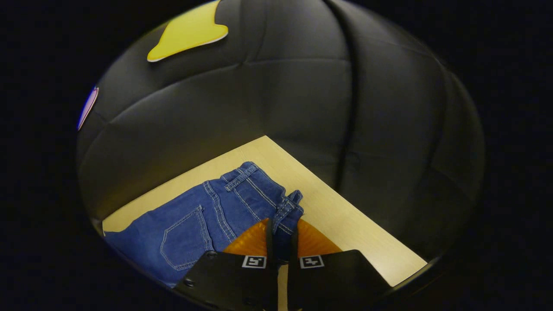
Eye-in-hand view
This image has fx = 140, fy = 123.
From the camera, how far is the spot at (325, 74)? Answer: It's about 27.1 cm away.
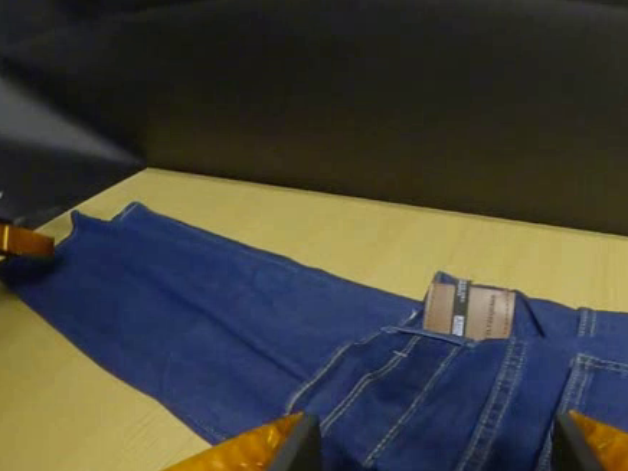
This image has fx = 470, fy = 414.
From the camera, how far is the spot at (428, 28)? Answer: It's about 31.6 cm away.
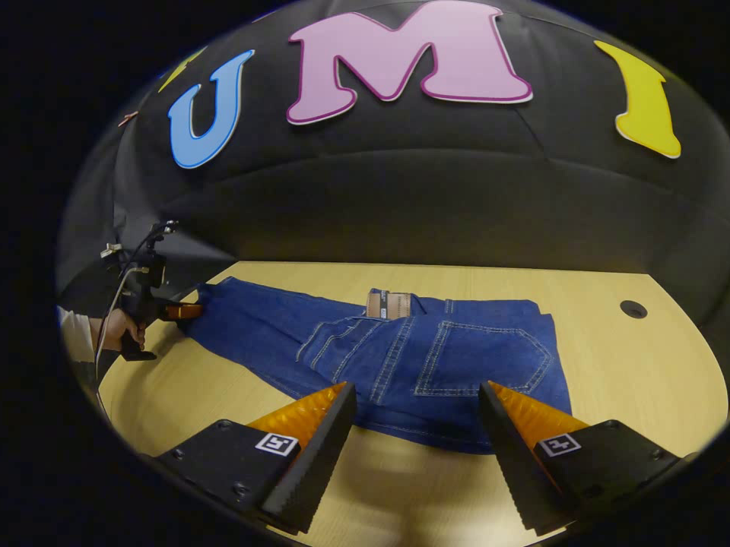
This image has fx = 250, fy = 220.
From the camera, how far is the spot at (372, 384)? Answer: It's about 20.5 cm away.
